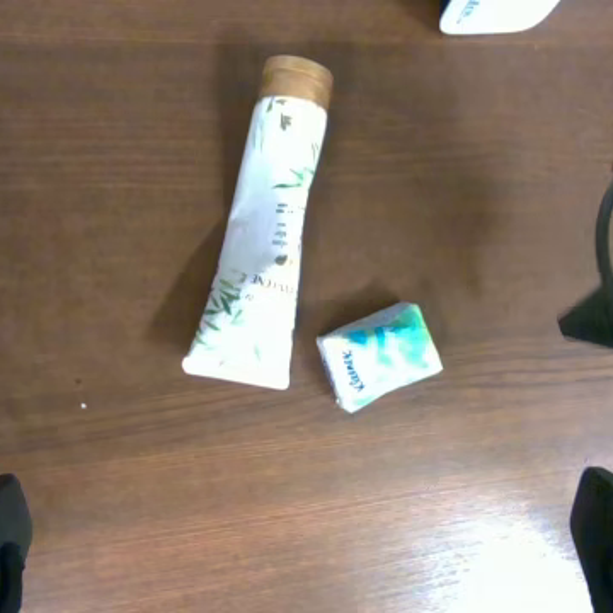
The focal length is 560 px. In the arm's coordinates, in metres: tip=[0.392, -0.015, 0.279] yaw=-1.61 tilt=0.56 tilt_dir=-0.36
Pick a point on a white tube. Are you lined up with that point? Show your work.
White tube: at (240, 349)
Going straight down, the gripper lands at: (220, 387)
Error right in the image ≈ 0.011 m
Error up in the image ≈ 0.025 m
Image right, in the arm's axes = (cos(yaw), sin(yaw)) = (cos(-1.61), sin(-1.61)) = (-0.039, -0.999)
Image up, in the arm's axes = (-sin(yaw), cos(yaw)) = (0.999, -0.039)
Move = error right * image right + error up * image up = 0.011 * (-0.039, -0.999) + 0.025 * (0.999, -0.039) = (0.025, -0.012) m
New position = tip + move = (0.392, -0.015) + (0.025, -0.012) = (0.417, -0.027) m
Distance to move = sqrt(0.025^2 + (-0.012)^2) = 0.028 m
Lined up (within 0.02 m)? 0.028 >= 0.02, so no
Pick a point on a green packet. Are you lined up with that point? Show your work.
Green packet: at (380, 355)
Going straight down, the gripper lands at: (220, 387)
Error right in the image ≈ 0.103 m
Error up in the image ≈ 0.024 m
Image right, in the arm's axes = (cos(yaw), sin(yaw)) = (cos(-1.61), sin(-1.61)) = (-0.039, -0.999)
Image up, in the arm's axes = (-sin(yaw), cos(yaw)) = (0.999, -0.039)
Move = error right * image right + error up * image up = 0.103 * (-0.039, -0.999) + 0.024 * (0.999, -0.039) = (0.020, -0.104) m
New position = tip + move = (0.392, -0.015) + (0.020, -0.104) = (0.412, -0.119) m
Distance to move = sqrt(0.020^2 + (-0.104)^2) = 0.106 m
Lined up (within 0.02 m)? 0.106 >= 0.02, so no
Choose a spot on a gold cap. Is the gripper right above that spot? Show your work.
Gold cap: at (297, 77)
Going straight down, the gripper lands at: (220, 387)
Error right in the image ≈ 0.040 m
Error up in the image ≈ 0.198 m
Image right, in the arm's axes = (cos(yaw), sin(yaw)) = (cos(-1.61), sin(-1.61)) = (-0.039, -0.999)
Image up, in the arm's axes = (-sin(yaw), cos(yaw)) = (0.999, -0.039)
Move = error right * image right + error up * image up = 0.040 * (-0.039, -0.999) + 0.198 * (0.999, -0.039) = (0.196, -0.048) m
New position = tip + move = (0.392, -0.015) + (0.196, -0.048) = (0.588, -0.063) m
Distance to move = sqrt(0.196^2 + (-0.048)^2) = 0.202 m
Lined up (within 0.02 m)? 0.202 >= 0.02, so no
